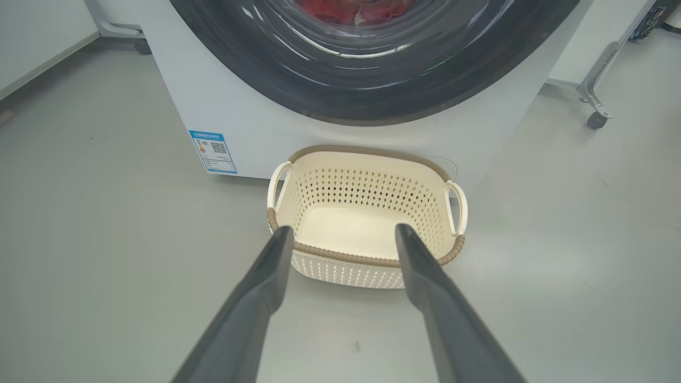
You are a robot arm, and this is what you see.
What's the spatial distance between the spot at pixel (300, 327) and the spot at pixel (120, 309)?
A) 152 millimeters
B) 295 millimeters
B

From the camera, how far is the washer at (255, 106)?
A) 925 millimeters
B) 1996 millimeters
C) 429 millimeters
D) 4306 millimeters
C

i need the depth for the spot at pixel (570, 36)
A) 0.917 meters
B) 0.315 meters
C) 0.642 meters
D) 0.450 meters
B

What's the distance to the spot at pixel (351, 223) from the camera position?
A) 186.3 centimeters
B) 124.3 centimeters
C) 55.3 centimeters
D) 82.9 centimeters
C

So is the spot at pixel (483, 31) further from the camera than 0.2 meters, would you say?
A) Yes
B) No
A

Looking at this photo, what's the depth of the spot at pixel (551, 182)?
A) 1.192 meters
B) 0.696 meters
B

